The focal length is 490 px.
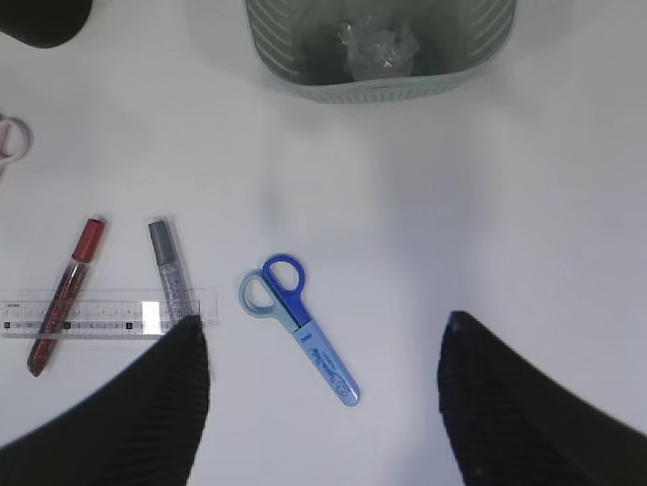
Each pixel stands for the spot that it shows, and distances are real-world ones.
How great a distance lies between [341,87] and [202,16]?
17.0 cm

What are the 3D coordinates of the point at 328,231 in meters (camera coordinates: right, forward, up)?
(0.002, 0.372, -0.006)

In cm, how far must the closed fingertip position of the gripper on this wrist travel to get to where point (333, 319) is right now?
25.5

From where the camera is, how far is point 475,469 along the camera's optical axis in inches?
3.86

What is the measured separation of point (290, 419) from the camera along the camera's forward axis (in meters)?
0.377

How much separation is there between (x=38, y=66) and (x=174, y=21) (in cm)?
11.7

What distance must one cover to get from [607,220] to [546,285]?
6.0 cm

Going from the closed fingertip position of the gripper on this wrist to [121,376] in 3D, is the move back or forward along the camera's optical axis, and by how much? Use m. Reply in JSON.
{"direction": "back", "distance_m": 0.032}

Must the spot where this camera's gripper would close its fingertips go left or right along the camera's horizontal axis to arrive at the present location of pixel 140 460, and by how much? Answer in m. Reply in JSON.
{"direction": "left", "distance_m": 0.028}

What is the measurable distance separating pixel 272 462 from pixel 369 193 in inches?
8.49

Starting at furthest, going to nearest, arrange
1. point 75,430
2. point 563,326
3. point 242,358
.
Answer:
point 242,358, point 563,326, point 75,430

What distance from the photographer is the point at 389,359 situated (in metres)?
0.367

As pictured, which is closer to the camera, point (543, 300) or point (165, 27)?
point (543, 300)

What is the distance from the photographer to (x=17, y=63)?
1.319ft

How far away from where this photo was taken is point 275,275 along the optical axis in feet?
1.237

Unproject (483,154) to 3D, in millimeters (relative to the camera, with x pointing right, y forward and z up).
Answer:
(113, 357, 49)

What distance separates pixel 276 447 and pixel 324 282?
130 millimetres

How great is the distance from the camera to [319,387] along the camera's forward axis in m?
0.374

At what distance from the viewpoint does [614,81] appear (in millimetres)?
345

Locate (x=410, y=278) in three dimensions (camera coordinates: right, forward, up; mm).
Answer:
(63, 364, -41)

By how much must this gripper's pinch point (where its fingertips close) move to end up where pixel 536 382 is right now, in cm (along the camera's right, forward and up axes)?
(3.8, -3.5, -0.2)

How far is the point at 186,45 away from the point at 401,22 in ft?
0.538

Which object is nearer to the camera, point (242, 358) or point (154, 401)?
point (154, 401)

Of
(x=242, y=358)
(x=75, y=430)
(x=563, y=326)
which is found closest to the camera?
(x=75, y=430)

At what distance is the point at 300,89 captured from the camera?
0.937 feet

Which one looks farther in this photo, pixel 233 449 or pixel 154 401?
pixel 233 449

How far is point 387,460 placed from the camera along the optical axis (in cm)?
36.8
